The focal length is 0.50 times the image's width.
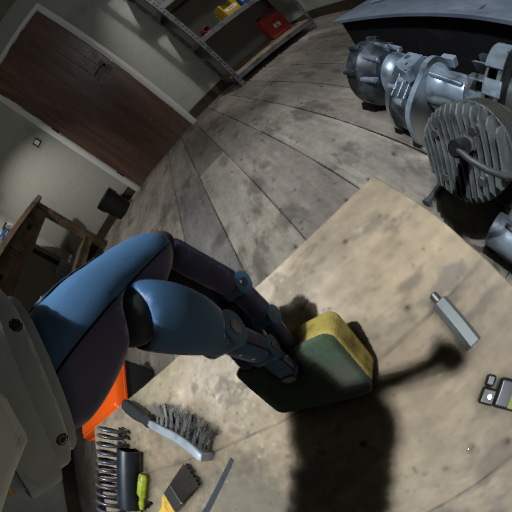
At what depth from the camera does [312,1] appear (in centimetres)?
151.5

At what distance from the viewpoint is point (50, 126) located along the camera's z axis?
152.7 centimetres

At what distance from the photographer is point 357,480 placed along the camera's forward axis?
139 mm

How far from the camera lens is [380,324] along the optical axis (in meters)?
0.198

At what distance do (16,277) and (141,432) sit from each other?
6.463 feet

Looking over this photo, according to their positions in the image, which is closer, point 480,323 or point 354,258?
point 480,323

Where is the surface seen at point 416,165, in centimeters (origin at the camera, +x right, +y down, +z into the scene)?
(37.7, -21.3, 48.7)

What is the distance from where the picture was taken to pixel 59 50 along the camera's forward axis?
1145mm

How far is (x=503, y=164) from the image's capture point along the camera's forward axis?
0.174m

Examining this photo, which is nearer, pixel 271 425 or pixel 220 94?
pixel 271 425

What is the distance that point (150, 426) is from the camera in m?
0.292

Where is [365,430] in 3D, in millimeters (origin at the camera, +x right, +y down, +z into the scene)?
(90, 144, 161)

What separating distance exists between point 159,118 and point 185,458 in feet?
7.763

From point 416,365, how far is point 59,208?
9.784 ft

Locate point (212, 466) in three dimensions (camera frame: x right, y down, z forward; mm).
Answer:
(-52, 253, 228)

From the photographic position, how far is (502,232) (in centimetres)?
24.8

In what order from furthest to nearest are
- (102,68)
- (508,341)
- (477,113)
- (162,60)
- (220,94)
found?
(220,94), (162,60), (102,68), (477,113), (508,341)

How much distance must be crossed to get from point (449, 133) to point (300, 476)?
40.9 cm

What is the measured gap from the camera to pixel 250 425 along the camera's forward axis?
0.230 m

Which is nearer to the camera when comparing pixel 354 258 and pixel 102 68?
pixel 354 258

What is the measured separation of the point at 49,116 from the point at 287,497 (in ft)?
8.823

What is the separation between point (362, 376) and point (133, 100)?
241.0 cm

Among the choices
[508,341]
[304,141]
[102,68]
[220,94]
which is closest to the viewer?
[508,341]
